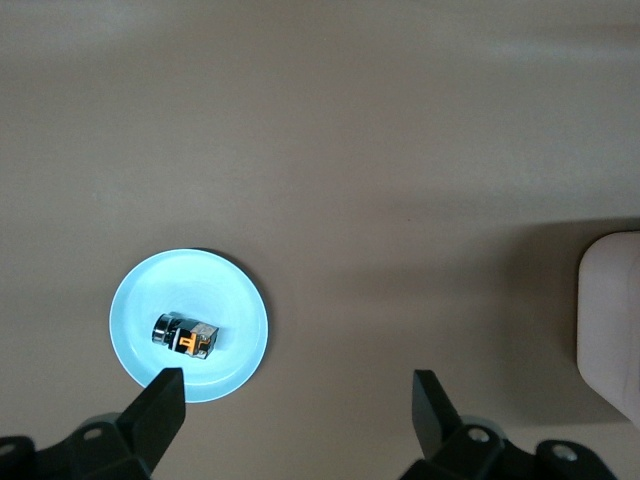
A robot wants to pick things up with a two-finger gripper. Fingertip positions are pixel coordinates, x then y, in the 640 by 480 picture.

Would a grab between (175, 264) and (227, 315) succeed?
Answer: No

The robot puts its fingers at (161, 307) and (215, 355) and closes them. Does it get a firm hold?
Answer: Yes

